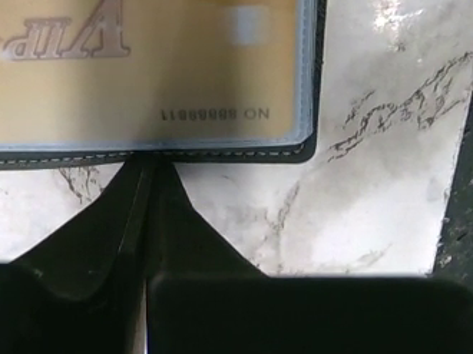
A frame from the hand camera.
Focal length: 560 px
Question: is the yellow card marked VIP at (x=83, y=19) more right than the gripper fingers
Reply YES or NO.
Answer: NO

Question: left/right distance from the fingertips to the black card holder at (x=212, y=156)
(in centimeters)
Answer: right 1.6 cm

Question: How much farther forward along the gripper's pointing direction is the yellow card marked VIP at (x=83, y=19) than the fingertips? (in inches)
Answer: 0.3 in

